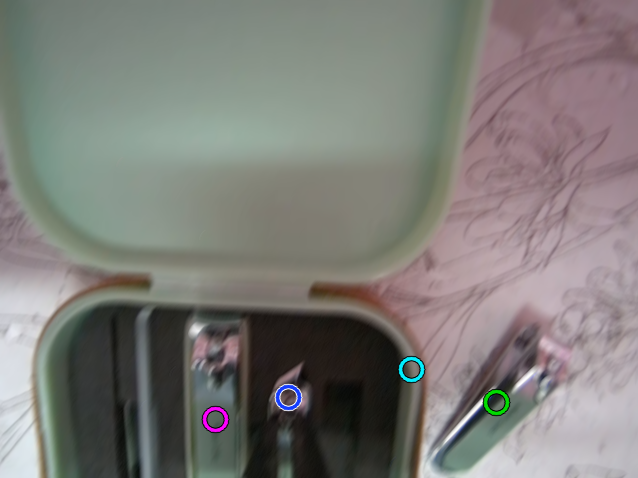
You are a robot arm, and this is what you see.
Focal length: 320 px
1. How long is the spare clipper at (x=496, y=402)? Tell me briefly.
0.056 meters.
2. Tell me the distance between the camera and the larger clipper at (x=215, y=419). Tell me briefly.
0.095 meters or so.
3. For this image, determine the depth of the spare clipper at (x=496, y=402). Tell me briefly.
I'd estimate 0.101 meters.
